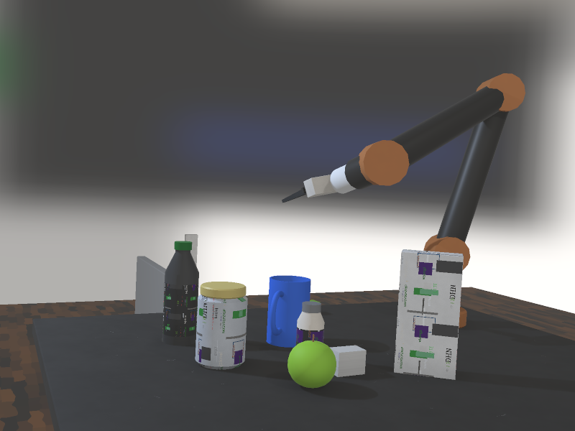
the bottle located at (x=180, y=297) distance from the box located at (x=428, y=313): 40.7cm
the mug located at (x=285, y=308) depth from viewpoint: 106.3cm
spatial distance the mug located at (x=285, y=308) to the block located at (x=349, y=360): 17.8cm
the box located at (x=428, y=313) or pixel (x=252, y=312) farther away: pixel (x=252, y=312)
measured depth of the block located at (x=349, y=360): 92.5cm
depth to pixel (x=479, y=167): 126.4cm
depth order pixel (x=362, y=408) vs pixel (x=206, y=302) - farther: pixel (x=206, y=302)
